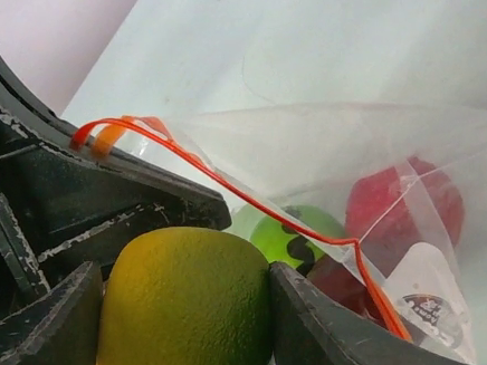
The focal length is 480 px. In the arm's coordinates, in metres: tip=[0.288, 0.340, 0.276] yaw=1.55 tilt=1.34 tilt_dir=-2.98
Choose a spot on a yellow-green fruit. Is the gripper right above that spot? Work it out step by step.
Yellow-green fruit: pixel (187, 336)
Spot straight below the gripper: (186, 271)
Offset right in the image ~ 0.010 m
Offset up in the image ~ -0.023 m
Image right, in the arm's axes = (cos(yaw), sin(yaw)) = (cos(1.55), sin(1.55)) = (0.021, 1.000)
Image up, in the arm's axes = (-sin(yaw), cos(yaw)) = (-1.000, 0.021)
Move = offset right * image right + offset up * image up = 0.010 * (0.021, 1.000) + (-0.023) * (-1.000, 0.021) = (0.023, 0.010) m
Target = tip + move = (0.288, 0.340) + (0.023, 0.010) = (0.311, 0.350) m
Length of the move = sqrt(0.023**2 + 0.010**2) = 0.025 m
Lined up (within 0.02 m)? 0.025 >= 0.02, so no
